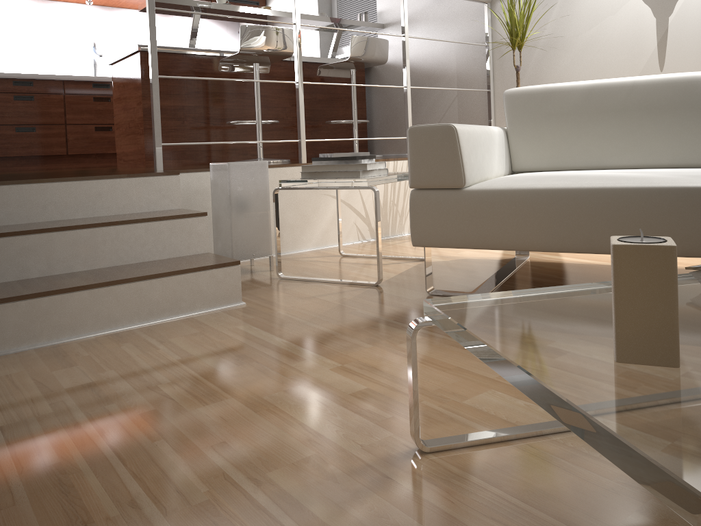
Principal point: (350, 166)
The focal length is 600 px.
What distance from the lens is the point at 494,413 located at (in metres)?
1.13

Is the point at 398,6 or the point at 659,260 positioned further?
the point at 398,6

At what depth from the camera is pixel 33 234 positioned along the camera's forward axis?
187cm

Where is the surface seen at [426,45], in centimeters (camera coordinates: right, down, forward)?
(57, -91, 449)

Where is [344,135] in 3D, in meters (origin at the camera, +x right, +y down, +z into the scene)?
(-0.05, -0.25, 4.83)

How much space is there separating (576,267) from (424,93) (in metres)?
2.36

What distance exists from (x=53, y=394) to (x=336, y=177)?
1291 millimetres

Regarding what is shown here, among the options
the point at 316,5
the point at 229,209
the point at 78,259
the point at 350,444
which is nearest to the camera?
the point at 350,444

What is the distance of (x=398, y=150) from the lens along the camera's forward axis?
4792 millimetres

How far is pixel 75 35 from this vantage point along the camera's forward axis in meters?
5.77

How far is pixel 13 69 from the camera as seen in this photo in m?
5.45

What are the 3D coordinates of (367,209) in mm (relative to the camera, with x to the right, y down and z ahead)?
(93, 238, 3326)

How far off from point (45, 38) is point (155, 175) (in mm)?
4060

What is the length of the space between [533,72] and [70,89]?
3.82 metres

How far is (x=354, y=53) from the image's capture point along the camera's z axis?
4.13 meters

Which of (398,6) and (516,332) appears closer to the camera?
(516,332)

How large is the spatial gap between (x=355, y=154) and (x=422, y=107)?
7.49ft

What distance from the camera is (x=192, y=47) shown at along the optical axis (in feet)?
13.3

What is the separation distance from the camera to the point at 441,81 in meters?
4.38

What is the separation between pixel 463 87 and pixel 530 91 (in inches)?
72.3

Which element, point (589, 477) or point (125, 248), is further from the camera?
point (125, 248)

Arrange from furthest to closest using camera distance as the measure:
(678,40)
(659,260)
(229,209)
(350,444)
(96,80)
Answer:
1. (96,80)
2. (678,40)
3. (229,209)
4. (350,444)
5. (659,260)

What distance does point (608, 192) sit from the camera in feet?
5.42
